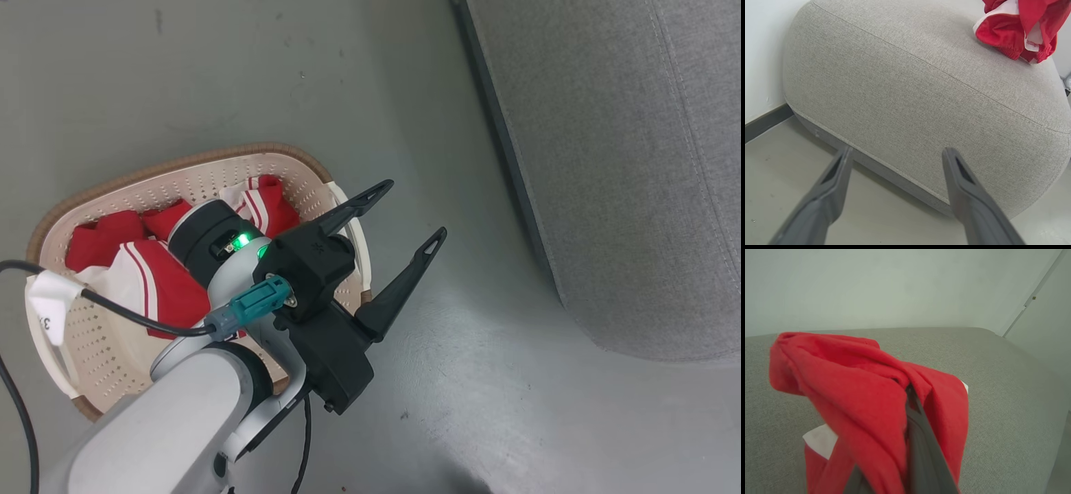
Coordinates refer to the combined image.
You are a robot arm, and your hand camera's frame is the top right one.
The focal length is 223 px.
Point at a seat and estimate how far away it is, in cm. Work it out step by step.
Location: (924, 85)
Edges: (801, 8), (1065, 167)
Span in the image = √((1065 - 801)² + (167 - 8)²) = 308 px
Actual span ≈ 52.0 cm
Distance = focal length · actual span / span in the image = 223 · 52.0 / 308 = 37.6 cm
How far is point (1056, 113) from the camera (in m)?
0.35
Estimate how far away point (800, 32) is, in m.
0.38
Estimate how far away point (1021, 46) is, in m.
0.36
